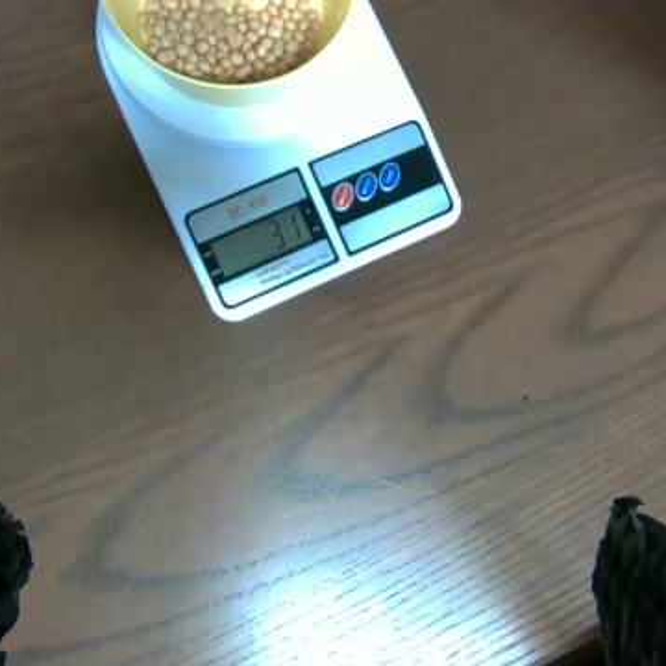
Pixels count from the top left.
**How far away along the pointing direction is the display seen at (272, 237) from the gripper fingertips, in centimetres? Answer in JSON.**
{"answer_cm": 24.3}

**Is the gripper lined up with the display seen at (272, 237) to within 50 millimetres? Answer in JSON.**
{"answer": true}

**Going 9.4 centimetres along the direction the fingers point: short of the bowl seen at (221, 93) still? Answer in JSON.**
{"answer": true}

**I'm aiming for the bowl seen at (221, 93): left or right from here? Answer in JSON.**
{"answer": "left"}

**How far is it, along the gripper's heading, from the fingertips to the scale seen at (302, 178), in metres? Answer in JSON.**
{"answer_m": 0.259}

